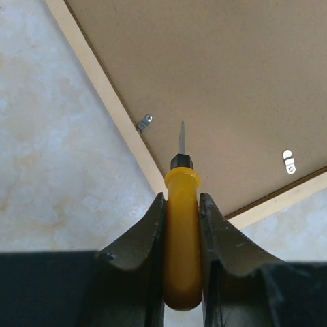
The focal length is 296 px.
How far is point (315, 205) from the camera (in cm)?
29.7
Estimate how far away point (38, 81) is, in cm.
27.8
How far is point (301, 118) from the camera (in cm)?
27.1
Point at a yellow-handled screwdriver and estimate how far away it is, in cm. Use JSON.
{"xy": [182, 204], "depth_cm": 13.1}
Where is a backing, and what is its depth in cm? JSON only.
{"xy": [300, 61], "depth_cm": 26.1}
